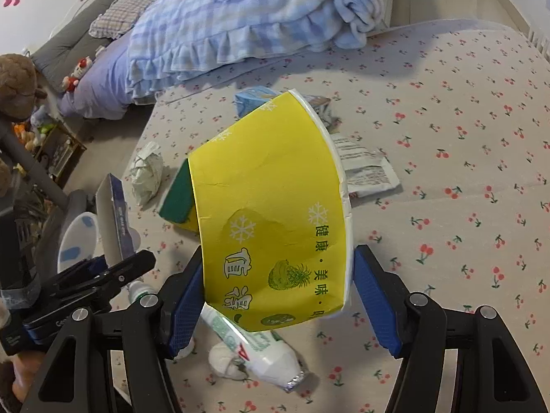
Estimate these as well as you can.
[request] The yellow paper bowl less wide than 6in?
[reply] Yes.
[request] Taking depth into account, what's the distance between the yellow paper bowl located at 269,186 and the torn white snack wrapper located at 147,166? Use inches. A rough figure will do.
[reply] Roughly 12in.
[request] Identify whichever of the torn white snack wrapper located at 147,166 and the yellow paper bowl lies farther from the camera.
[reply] The torn white snack wrapper.
